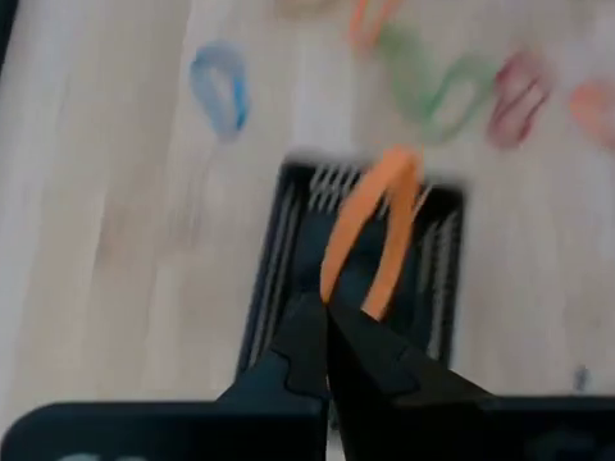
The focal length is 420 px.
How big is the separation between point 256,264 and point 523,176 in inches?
7.70

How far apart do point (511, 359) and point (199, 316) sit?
201mm

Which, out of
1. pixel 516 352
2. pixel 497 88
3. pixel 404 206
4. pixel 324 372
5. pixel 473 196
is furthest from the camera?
pixel 497 88

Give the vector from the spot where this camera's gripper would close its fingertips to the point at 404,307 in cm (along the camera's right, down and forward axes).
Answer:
(5.8, 2.9, 15.9)

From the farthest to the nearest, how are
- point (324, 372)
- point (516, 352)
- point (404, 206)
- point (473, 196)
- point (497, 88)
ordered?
point (497, 88), point (473, 196), point (516, 352), point (404, 206), point (324, 372)

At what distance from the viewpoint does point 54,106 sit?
316 millimetres

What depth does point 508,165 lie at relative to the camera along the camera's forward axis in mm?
301

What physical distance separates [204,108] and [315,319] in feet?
0.873

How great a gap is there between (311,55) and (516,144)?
166 mm

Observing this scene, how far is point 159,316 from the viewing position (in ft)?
0.889

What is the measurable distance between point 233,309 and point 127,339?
0.073 meters

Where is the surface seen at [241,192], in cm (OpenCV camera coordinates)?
(-4.8, -2.7, 29.6)

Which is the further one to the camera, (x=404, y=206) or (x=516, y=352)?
(x=516, y=352)

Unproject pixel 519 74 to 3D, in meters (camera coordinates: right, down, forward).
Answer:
(0.158, -0.116, 0.320)

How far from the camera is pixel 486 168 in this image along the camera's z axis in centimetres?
30.0

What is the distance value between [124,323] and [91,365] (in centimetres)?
3.4

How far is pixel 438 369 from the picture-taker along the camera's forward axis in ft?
0.217

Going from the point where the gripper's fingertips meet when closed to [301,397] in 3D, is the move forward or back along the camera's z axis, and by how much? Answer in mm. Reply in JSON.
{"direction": "back", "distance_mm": 53}

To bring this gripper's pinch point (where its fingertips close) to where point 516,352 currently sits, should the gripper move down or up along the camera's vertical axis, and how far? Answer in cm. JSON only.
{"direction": "down", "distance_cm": 5.6}

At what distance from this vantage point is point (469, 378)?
26.2 centimetres

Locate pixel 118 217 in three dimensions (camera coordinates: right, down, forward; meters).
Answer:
(-0.137, -0.010, 0.291)

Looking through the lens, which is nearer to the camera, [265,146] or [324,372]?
[324,372]

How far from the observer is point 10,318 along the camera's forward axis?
271mm

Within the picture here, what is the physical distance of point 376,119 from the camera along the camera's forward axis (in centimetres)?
31.1

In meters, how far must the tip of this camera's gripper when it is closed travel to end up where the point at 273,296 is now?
0.140

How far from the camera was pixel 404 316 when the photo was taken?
267mm
